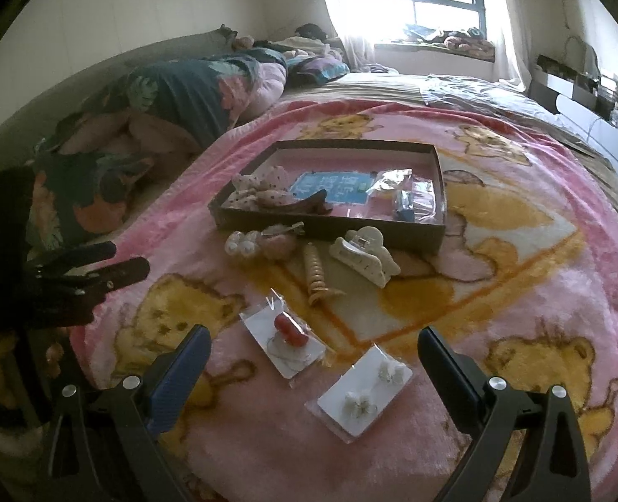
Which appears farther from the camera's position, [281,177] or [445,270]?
[281,177]

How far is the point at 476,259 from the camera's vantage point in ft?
0.790

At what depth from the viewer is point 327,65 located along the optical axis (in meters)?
1.193

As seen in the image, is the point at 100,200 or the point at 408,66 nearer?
the point at 100,200

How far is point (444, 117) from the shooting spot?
1.820 ft

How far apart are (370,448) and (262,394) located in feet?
0.303

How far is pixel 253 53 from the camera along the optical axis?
90.5 cm

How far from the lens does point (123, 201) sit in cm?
48.0

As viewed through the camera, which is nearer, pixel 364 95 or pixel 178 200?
pixel 178 200

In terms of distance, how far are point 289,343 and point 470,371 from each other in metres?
0.144

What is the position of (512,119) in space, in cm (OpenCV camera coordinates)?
(66.0, -43.6, 55.3)

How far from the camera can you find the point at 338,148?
1.450 feet

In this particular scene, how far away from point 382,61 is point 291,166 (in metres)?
2.607

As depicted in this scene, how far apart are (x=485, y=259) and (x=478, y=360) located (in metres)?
0.125

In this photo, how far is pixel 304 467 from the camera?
0.135 meters

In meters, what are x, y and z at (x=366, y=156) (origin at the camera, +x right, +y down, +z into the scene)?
(0.102, -0.168, 0.429)

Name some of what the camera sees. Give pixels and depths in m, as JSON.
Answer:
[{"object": "shallow dark box", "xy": [328, 229], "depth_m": 0.283}, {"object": "fuzzy pink clip", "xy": [277, 240], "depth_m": 0.268}, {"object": "beige spiral clip", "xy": [316, 277], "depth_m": 0.242}]

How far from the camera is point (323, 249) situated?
0.947 feet
